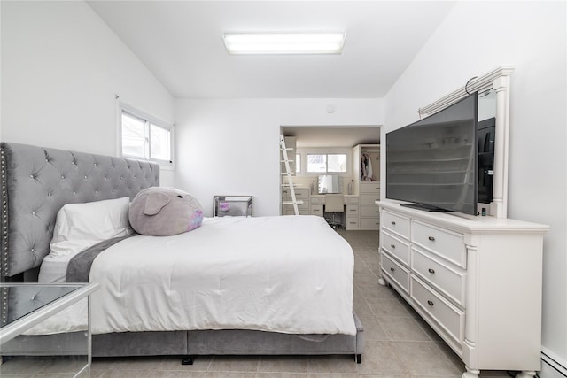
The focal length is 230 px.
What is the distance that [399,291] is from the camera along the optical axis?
200 cm

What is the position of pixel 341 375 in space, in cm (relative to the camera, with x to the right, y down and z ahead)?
(31, 100, 125)

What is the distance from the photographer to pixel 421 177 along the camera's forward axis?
6.14 ft

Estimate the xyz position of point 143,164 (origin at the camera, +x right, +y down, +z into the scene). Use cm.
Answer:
(-149, -26, 251)

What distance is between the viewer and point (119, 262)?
124 centimetres

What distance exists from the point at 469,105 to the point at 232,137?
2950 mm

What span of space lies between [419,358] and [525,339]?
1.72ft

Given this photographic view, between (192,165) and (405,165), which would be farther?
(192,165)

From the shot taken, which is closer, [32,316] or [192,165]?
[32,316]

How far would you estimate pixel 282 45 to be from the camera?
221cm

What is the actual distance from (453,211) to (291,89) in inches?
99.9

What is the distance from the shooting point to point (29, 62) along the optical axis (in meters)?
1.41

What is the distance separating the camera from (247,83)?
3090 mm

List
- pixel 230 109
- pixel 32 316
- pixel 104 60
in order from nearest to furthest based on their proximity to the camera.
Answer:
pixel 32 316, pixel 104 60, pixel 230 109

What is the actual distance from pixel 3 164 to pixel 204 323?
131cm

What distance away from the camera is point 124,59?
232cm

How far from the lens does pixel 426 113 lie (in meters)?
2.23

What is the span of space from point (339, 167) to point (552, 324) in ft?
16.9

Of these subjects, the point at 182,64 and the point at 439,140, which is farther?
the point at 182,64

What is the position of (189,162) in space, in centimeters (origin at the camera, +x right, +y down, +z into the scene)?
(-146, -41, 363)

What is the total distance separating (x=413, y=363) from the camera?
1.35m

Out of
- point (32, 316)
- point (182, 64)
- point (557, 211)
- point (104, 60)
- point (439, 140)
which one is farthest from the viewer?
point (182, 64)

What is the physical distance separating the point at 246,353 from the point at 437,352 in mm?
1153
